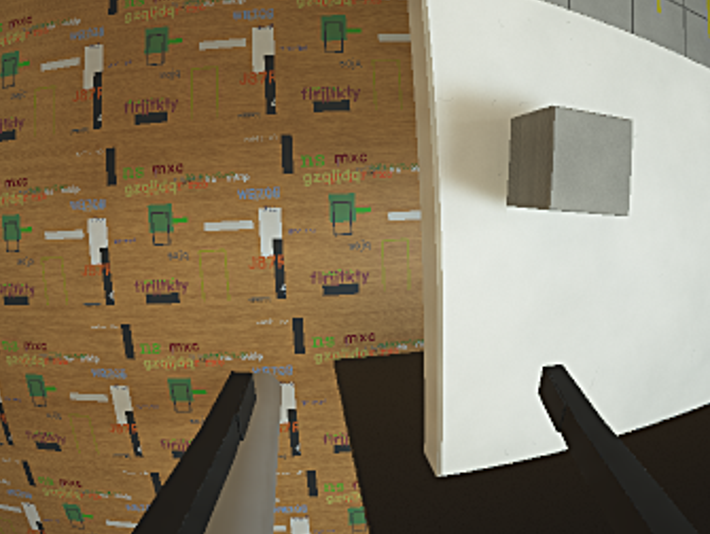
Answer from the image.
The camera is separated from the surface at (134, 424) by 100.5 cm.
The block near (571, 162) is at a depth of 16.4 cm.
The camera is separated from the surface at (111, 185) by 91.5 cm.
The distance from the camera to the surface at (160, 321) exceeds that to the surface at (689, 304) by 74.6 cm.
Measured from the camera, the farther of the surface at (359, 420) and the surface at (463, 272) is the surface at (359, 420).
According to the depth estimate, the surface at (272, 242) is 97.3 cm from the camera.
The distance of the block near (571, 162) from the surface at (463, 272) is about 6.8 cm.
